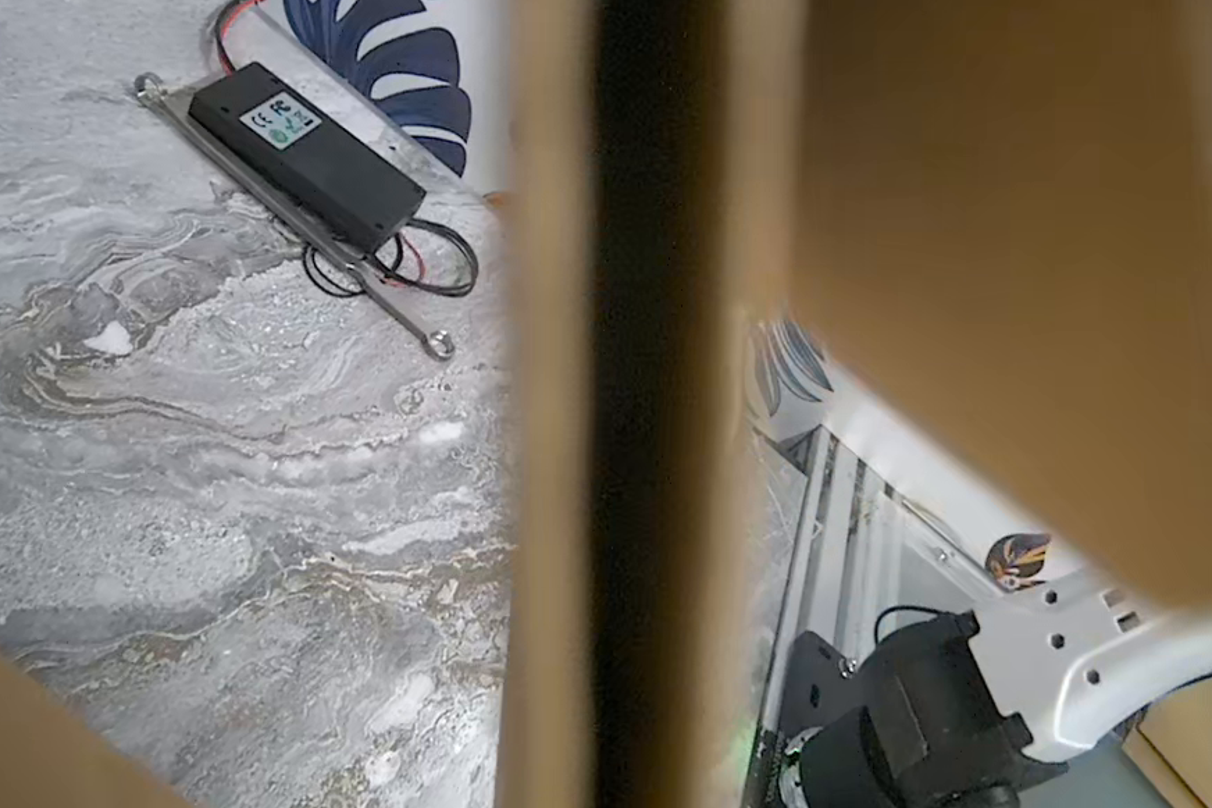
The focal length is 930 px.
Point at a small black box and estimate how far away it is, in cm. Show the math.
Location: (263, 117)
Edges: (213, 83), (399, 226)
Size in the image = √((399 − 213)² + (226 − 83)²) = 235 px
Real size ≈ 14.0 cm
Depth = focal length × real size ÷ size in the image = 930 × 14.0 ÷ 235 = 55.4 cm
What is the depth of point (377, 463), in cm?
50.7
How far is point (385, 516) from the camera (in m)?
0.490
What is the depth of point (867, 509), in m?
0.742
